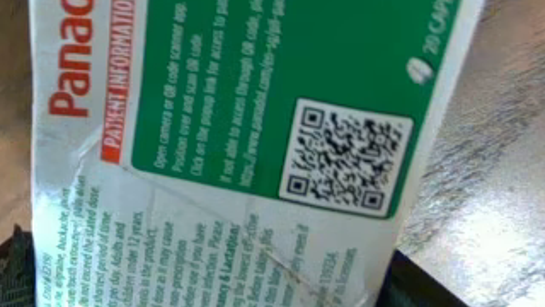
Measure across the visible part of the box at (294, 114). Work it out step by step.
Actual size ≈ 4.8 cm
Endpoints: (35, 116), (444, 113)
Apparent size = √((444 − 35)² + (116 − 113)²) = 409 px
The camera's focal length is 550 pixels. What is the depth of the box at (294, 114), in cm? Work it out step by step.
Distance = focal length × actual size / apparent size = 550 × 4.8 / 409 = 6.5 cm
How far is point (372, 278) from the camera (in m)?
0.071
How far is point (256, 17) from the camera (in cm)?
6.0
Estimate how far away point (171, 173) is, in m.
0.068
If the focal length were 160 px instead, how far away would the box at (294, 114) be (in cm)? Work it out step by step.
Distance = focal length × actual size / apparent size = 160 × 4.8 / 409 = 1.9 cm
